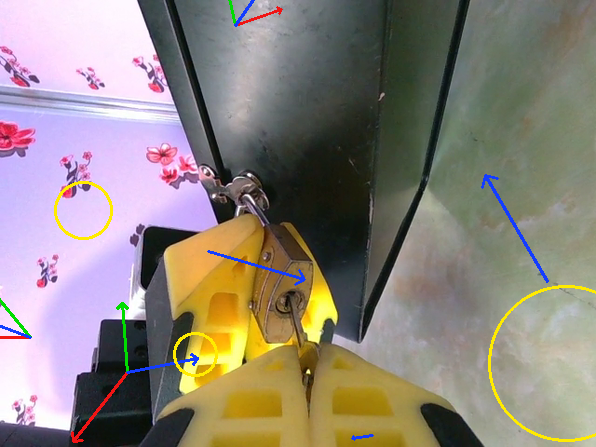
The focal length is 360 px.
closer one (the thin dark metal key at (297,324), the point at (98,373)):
the thin dark metal key at (297,324)
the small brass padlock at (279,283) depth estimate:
4.0 in
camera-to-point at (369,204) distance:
5.7 in
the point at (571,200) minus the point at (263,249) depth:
2.2 in
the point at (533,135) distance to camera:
7.9 in
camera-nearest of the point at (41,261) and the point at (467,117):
the point at (467,117)
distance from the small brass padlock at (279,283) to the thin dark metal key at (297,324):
0.5 in
